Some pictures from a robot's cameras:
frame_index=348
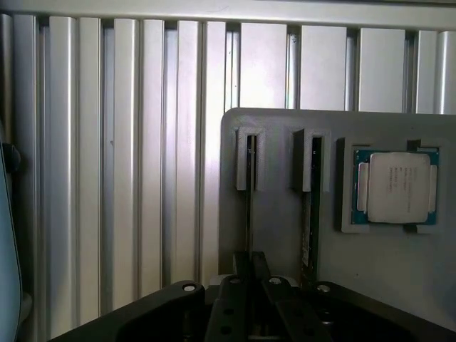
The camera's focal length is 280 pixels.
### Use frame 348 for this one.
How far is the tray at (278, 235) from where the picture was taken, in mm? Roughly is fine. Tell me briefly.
The depth is 176 mm.

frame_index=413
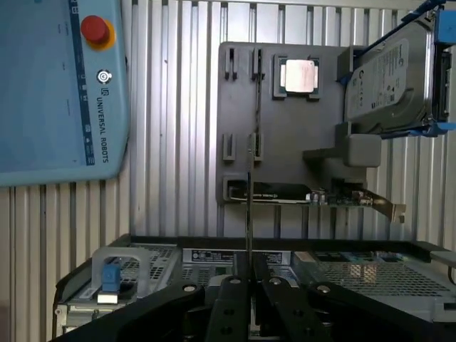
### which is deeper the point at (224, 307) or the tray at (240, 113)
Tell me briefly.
That would be the tray at (240, 113).

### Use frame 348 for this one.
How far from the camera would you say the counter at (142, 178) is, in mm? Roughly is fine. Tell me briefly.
It's roughly 182 mm from the lens.

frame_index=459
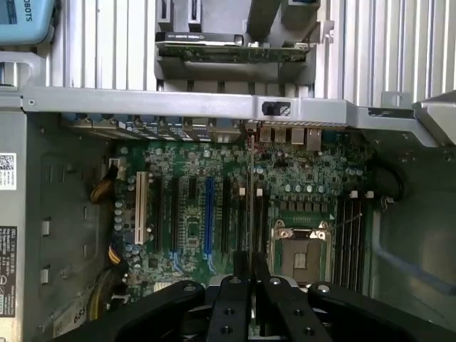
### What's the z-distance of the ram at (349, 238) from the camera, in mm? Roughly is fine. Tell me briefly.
Around 353 mm.

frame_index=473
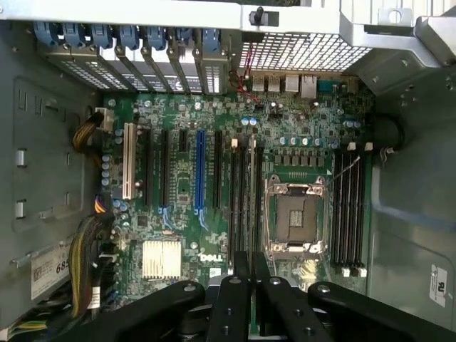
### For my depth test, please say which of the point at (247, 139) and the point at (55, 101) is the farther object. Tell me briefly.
The point at (247, 139) is further.

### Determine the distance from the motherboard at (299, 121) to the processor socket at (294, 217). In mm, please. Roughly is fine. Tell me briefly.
Around 115 mm, point to point.

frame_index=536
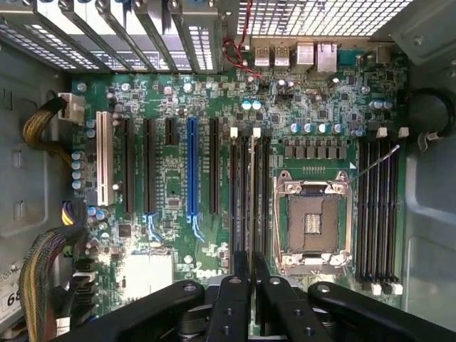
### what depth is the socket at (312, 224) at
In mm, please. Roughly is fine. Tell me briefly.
272 mm or so.

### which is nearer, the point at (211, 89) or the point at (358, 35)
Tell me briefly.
The nearer one is the point at (358, 35).

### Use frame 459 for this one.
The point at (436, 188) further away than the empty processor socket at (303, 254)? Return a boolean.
false

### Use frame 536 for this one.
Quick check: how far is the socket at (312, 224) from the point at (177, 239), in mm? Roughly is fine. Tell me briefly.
About 132 mm, straight-line.

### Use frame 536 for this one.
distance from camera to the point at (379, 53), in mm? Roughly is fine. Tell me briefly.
Roughly 244 mm from the viewpoint.

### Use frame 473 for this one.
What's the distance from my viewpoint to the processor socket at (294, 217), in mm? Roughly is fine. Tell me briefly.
About 336 mm.

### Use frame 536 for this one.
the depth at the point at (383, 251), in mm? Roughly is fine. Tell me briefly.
It's about 273 mm away.

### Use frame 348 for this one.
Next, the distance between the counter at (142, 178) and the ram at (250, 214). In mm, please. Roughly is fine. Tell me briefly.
They're about 73 mm apart.

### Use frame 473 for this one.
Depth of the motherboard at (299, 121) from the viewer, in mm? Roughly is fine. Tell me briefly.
I'd say 333 mm.

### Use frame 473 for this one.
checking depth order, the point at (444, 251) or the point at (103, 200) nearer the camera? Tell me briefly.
The point at (444, 251) is nearer the lens.

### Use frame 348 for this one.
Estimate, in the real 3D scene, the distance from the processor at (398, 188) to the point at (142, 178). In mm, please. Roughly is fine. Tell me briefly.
Roughly 157 mm in a straight line.

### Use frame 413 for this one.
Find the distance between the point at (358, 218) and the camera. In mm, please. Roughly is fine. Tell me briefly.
Somewhere near 396 mm.

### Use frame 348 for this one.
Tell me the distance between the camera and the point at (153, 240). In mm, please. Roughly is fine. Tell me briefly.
Approximately 183 mm.

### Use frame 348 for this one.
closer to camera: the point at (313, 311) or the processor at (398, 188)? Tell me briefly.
That would be the point at (313, 311).

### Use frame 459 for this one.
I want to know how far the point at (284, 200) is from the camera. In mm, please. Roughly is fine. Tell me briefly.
Somewhere near 349 mm.

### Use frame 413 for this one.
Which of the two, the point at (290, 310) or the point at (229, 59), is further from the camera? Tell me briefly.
The point at (229, 59) is the farther one.

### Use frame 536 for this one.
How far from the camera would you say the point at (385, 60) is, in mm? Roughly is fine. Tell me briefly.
245 mm, roughly.

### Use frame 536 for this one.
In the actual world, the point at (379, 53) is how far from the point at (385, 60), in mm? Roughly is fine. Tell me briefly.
Just about 8 mm.

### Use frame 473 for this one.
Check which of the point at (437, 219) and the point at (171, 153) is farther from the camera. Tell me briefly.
Farther: the point at (171, 153)

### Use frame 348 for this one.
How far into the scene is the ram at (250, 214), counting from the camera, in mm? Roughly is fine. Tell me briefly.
I'd say 173 mm.

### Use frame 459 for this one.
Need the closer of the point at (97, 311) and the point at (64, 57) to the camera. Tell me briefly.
It's the point at (97, 311).

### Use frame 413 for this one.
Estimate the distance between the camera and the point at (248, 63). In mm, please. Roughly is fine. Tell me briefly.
374 mm or so.

